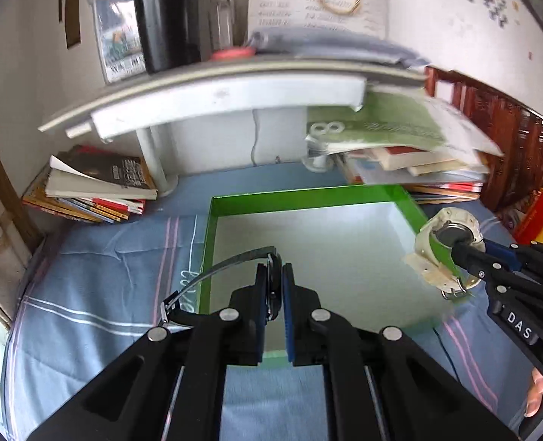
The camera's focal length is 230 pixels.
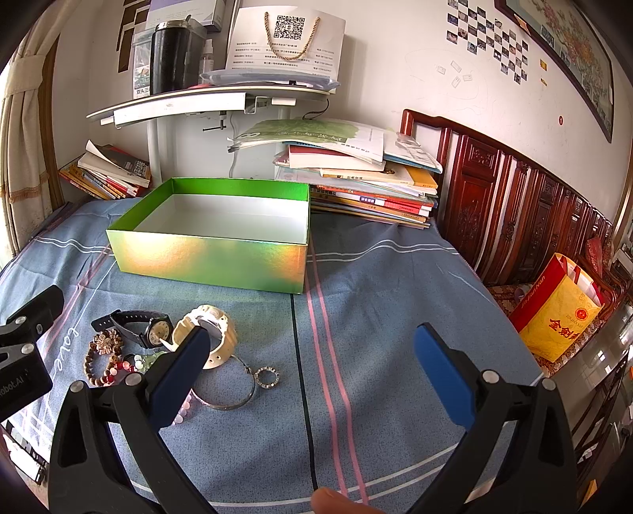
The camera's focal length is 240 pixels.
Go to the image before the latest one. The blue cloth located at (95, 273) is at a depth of 0.29 meters.
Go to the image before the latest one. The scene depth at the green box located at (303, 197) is 0.31 meters.
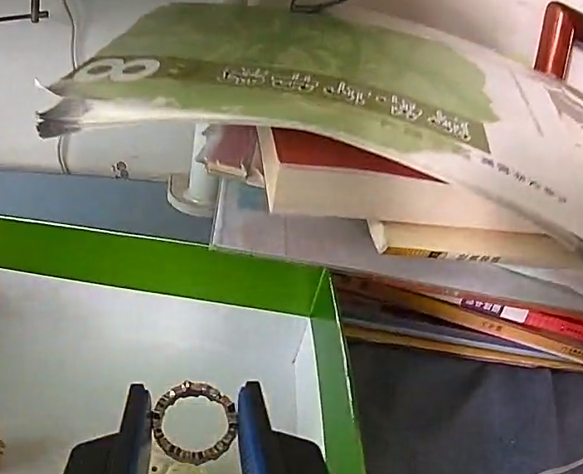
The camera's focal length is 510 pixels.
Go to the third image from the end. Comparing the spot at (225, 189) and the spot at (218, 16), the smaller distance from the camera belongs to the spot at (218, 16).
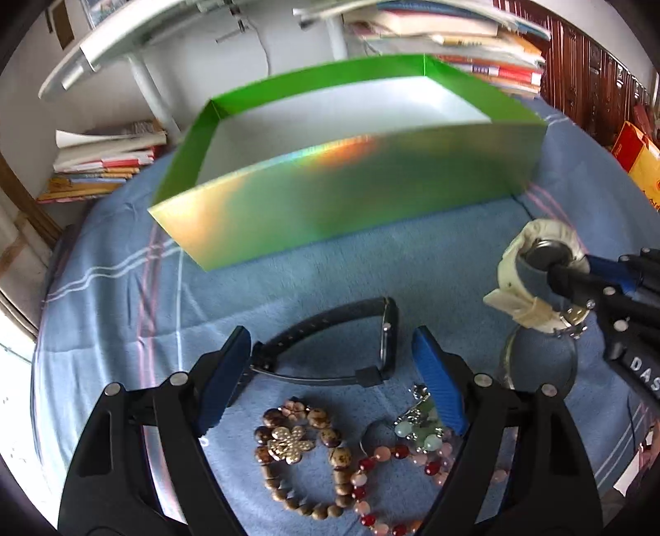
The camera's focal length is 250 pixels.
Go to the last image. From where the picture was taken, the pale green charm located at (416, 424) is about 0.10 meters away.
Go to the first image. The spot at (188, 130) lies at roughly 0.44 meters from the camera.
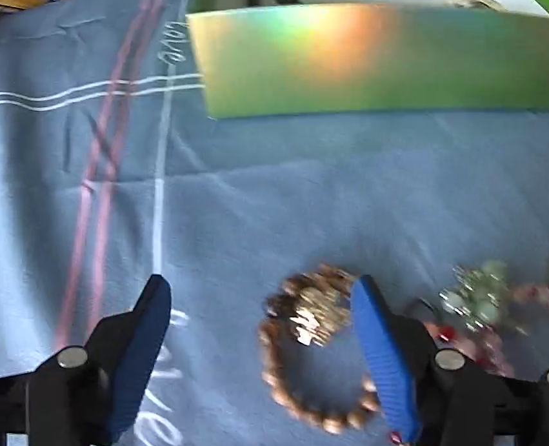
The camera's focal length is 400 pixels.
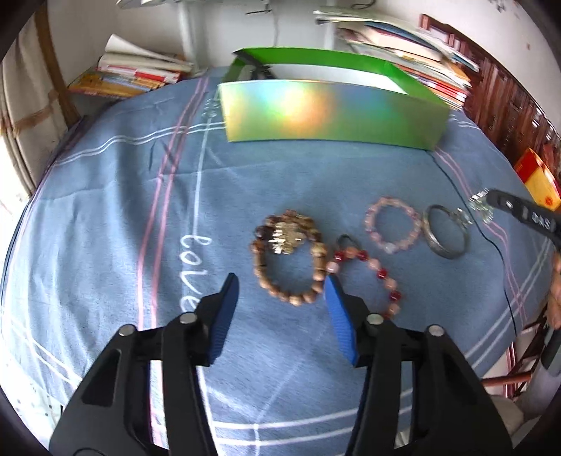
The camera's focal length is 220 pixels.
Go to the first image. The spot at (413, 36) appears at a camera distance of 0.35 meters.
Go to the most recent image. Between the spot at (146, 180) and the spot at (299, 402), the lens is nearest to the spot at (299, 402).
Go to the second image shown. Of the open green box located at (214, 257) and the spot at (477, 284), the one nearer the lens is the open green box located at (214, 257).
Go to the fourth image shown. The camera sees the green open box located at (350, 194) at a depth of 0.14 meters.
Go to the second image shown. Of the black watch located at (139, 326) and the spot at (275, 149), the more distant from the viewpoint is the spot at (275, 149).
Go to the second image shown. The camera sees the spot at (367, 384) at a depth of 0.20 meters.
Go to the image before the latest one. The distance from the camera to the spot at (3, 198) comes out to 0.21 meters.
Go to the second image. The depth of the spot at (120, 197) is 0.45 meters.
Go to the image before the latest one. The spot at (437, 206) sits 0.19 meters from the camera.
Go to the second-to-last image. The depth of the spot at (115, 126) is 0.24 meters.
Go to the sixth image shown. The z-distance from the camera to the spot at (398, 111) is 0.19 meters.
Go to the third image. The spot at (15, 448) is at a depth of 0.20 meters.
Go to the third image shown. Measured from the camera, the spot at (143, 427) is 0.10 meters away.
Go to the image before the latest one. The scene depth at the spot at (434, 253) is 0.18 meters.
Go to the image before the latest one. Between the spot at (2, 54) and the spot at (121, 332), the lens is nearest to the spot at (121, 332).
